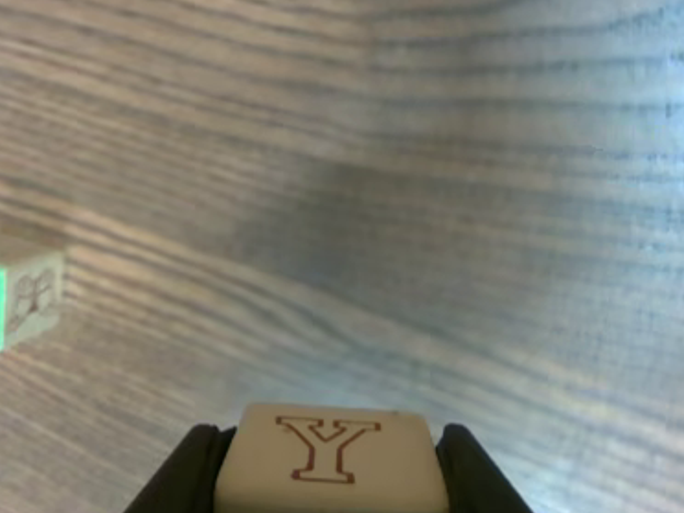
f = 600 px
Prompt: From the camera's viewpoint, is point x=225, y=469 closer in than point x=87, y=372?
Response: yes

Prompt: If I'm looking through this camera, how far away is point x=515, y=438? A rough figure will do.
Response: approximately 7 in

Prompt: Judging from the image, how far is point x=225, y=469 from point x=46, y=245? A rough figure will do.
Response: approximately 6 in

Prompt: depth from camera for point x=46, y=245
A rough figure will do.
Response: approximately 8 in

Prompt: Where along the depth axis is point x=6, y=291, counting from the camera? A rough figure will do.
Response: approximately 7 in

